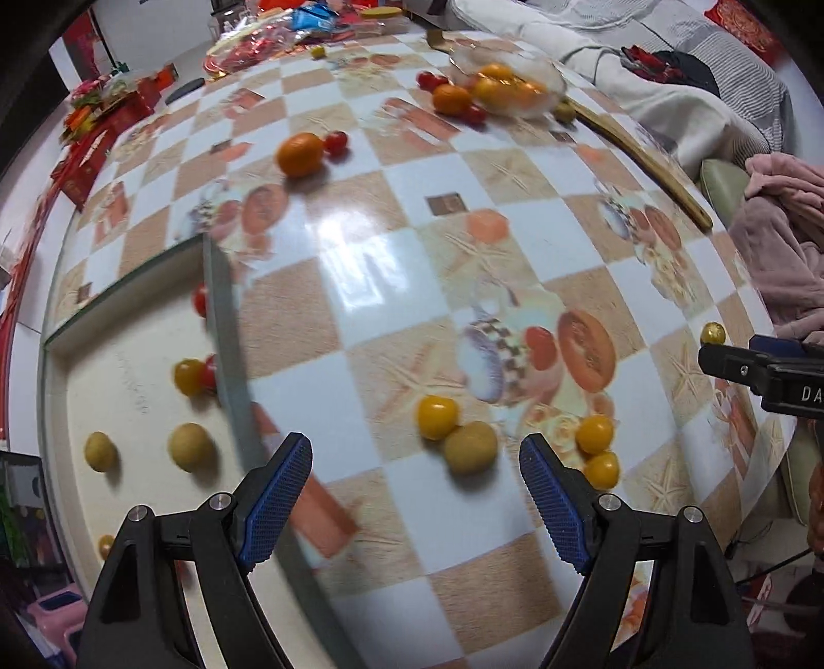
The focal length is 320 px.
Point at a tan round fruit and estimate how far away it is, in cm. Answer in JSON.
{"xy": [470, 449], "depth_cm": 13.6}
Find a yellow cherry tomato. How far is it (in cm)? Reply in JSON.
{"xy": [436, 412], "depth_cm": 14.5}
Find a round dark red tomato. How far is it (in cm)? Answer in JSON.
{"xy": [199, 298], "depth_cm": 15.7}
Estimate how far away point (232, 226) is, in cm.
19.6
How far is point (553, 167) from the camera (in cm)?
22.3
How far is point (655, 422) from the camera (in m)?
0.163
